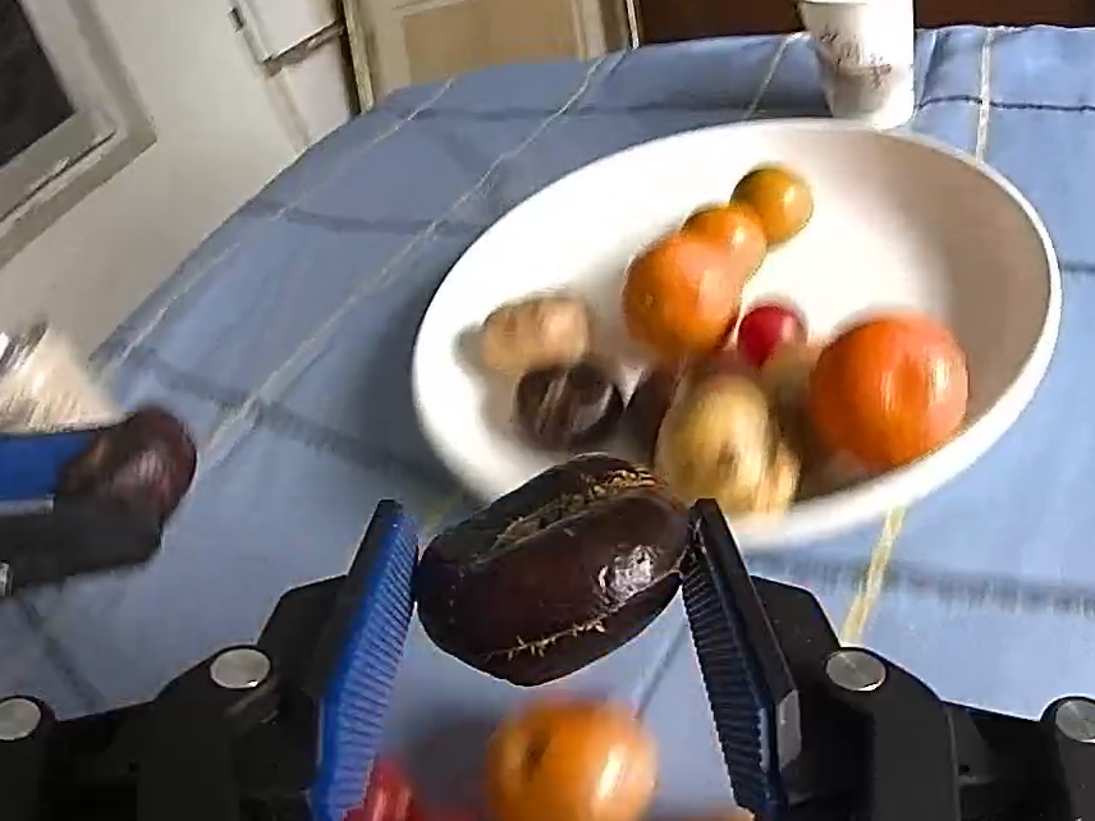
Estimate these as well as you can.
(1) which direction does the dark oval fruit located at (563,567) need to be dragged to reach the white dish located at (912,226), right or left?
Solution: right
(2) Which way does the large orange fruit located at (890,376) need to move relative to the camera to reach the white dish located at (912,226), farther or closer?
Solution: farther
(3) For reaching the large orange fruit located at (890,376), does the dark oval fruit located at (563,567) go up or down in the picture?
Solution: up
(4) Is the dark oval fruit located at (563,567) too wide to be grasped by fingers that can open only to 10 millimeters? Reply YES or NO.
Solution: YES
